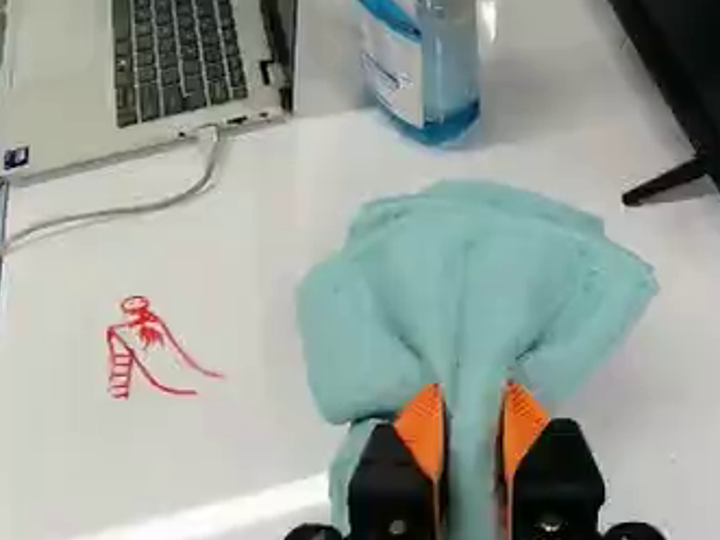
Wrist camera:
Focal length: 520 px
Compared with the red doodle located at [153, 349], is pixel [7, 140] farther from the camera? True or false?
true

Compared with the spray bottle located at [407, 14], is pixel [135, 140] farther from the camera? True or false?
true

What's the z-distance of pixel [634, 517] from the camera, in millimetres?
about 258 millimetres

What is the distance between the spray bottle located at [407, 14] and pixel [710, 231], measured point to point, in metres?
about 0.250 metres

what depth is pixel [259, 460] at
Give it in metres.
about 0.318 metres

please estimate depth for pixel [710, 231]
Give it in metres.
about 0.335 metres

